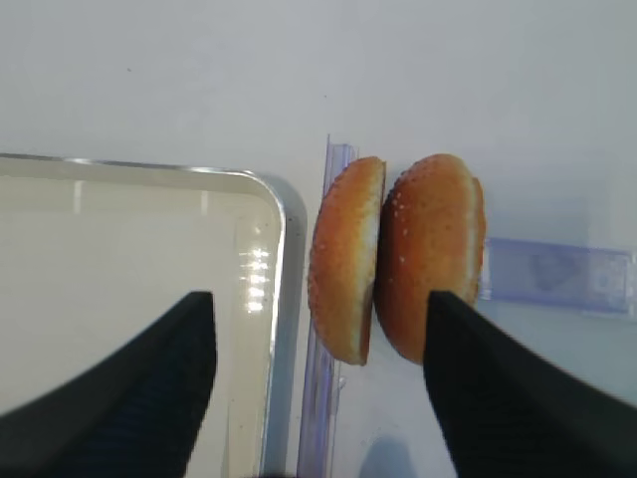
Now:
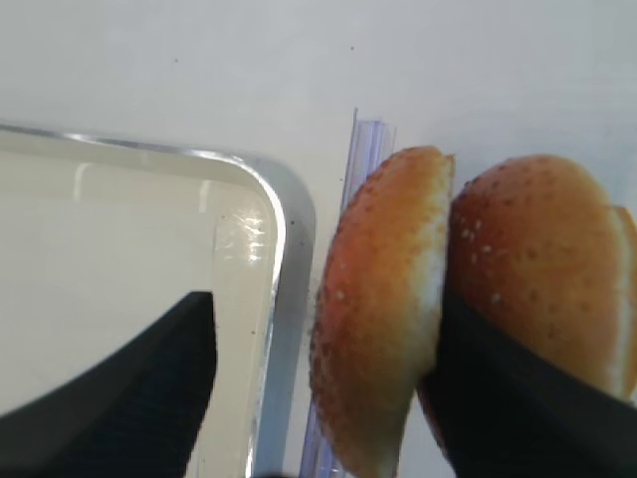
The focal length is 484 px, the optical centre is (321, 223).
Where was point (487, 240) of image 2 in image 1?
[402, 202]
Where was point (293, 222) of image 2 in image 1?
[290, 219]
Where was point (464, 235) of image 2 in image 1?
[392, 202]
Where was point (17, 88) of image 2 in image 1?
[92, 136]
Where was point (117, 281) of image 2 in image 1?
[166, 269]
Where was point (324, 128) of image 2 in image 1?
[310, 152]
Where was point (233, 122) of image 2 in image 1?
[246, 152]
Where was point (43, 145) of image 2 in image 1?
[114, 174]
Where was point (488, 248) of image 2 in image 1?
[402, 206]
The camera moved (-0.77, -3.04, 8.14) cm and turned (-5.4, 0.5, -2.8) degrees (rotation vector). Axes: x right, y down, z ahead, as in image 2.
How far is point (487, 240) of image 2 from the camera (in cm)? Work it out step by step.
In image 1: (402, 202)
Lens distortion: small
With the camera's turn undone = (402, 202) rotated by (5.4, -0.5, 2.8) degrees = (400, 160)
Parallax in x = 400 − 487 = -87 px
Pixels from centre = 400 − 321 = 79 px
Depth = (focal length × move right − pixels from centre × move ahead) / parallax = (484 × (-0.77) − 79 × 8.14) / (-87) = (-372.68 − 643.06) / (-87) = -1015.74 / (-87) = 11.7 cm
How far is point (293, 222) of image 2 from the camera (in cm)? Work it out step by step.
In image 1: (290, 219)
Lens distortion: small
With the camera's turn undone = (290, 219) rotated by (5.4, -0.5, 2.8) degrees = (287, 172)
Parallax in y = 172 − 222 = -50 px
Pixels from centre = 172 − 223 = -51 px
Depth = (focal length × move down − pixels from centre × move ahead) / parallax = (484 × (-3.04) − (-51) × 8.14) / (-50) = (-1471.36 − (-415.14)) / (-50) = -1056.22 / (-50) = 21.1 cm
